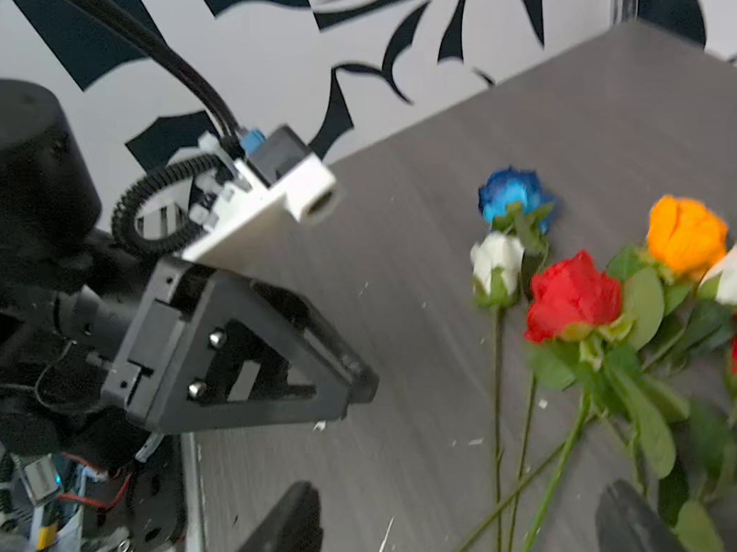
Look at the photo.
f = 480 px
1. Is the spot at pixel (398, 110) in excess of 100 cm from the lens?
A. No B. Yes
A
